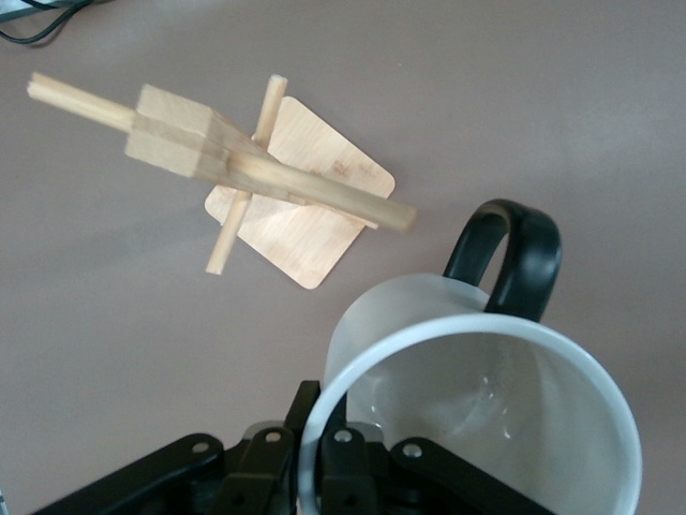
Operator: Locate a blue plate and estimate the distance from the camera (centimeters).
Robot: No blue plate in view, so I can't say.
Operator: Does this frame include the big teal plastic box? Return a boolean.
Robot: False
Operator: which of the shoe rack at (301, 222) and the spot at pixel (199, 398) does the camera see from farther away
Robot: I can't see the shoe rack here.
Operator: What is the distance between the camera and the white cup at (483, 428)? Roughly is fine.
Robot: 17 centimetres
